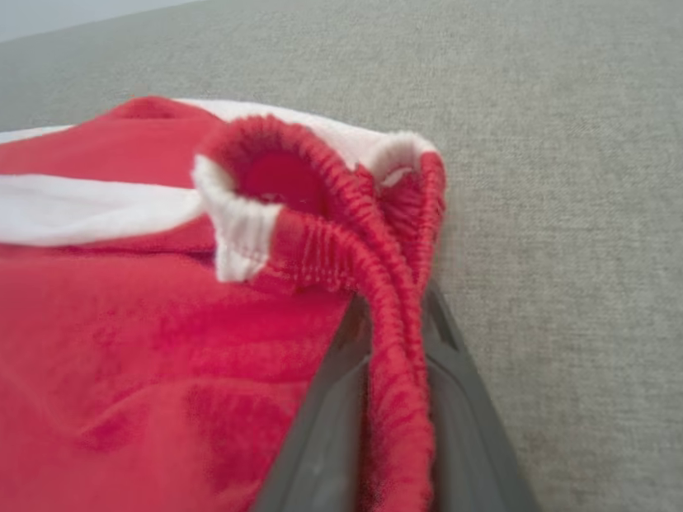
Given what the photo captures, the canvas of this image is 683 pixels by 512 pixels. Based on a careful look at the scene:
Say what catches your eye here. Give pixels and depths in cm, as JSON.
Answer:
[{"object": "elastic waistband", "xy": [329, 249], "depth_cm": 9.1}]

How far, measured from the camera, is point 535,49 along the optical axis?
15.8 centimetres

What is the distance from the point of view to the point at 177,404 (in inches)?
3.72

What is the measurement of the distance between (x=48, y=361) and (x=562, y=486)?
127 millimetres

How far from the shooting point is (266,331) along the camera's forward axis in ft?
0.338

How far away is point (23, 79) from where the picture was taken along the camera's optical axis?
0.292m

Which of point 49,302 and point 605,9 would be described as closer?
point 49,302

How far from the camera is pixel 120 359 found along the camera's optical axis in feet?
0.354

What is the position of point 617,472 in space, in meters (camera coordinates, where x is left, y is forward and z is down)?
(-0.057, 0.071, 0.045)

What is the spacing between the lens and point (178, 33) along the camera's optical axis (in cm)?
27.3

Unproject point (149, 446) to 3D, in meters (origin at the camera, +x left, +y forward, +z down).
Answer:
(0.041, 0.092, 0.042)

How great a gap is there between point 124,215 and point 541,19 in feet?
0.606

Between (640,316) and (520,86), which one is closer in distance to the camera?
(640,316)

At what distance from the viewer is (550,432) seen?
80 millimetres

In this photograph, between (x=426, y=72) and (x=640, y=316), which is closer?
(x=640, y=316)

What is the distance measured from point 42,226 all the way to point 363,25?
16.9cm

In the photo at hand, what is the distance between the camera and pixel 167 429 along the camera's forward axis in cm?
9.2

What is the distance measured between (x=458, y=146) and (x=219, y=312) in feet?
0.304
